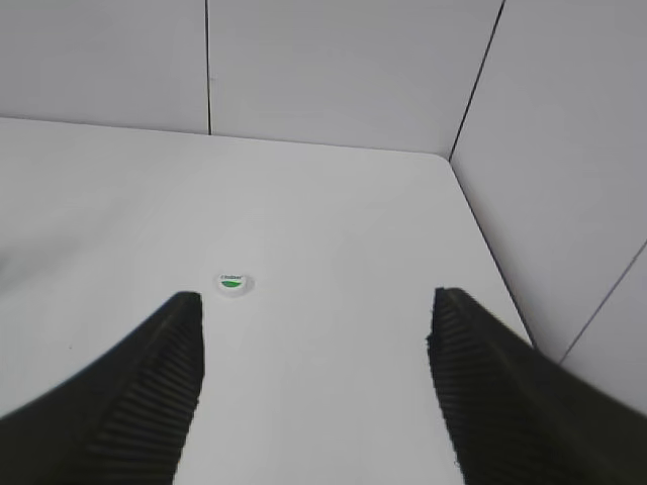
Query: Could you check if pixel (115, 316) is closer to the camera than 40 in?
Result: yes
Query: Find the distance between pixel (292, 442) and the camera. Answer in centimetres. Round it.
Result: 42 cm
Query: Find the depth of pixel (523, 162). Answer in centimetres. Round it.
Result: 62 cm
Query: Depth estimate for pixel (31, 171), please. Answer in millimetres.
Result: 651 mm
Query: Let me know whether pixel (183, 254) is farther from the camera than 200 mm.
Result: yes
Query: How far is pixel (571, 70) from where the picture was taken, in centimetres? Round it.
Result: 54 cm
